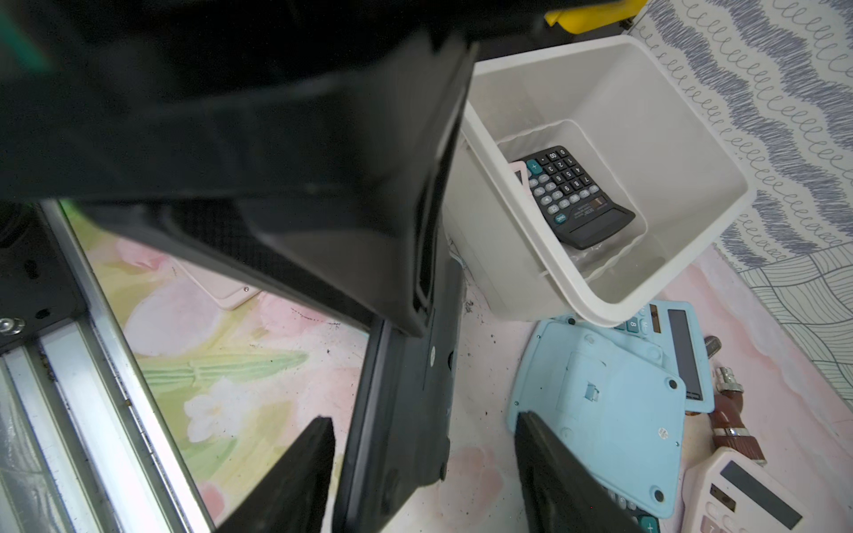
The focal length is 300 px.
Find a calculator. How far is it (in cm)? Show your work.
Pixel: (584, 217)
Opposite edges: (523, 158), (608, 237)
Span in the image = √((608 - 523)² + (237 - 158)²) = 116 px
Real span ≈ 14.2 cm
Distance = focal length × real span / span in the image = 300 × 14.2 / 116 = 36.7 cm
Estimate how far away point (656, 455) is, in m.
0.264
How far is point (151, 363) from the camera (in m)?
0.236
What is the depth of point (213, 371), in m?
0.246
